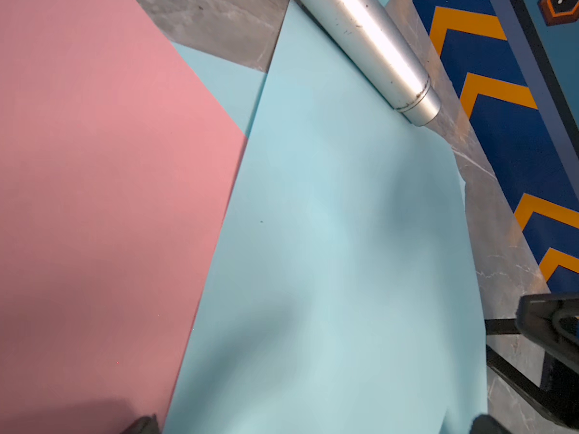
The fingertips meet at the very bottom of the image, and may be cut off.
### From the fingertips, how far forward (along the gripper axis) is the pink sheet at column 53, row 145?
Along the gripper's pointing direction, the pink sheet at column 53, row 145 lies ahead of the fingertips by 1.6 in.

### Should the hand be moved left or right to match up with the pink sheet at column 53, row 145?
With the gripper as reference, the pink sheet at column 53, row 145 sits to the left.

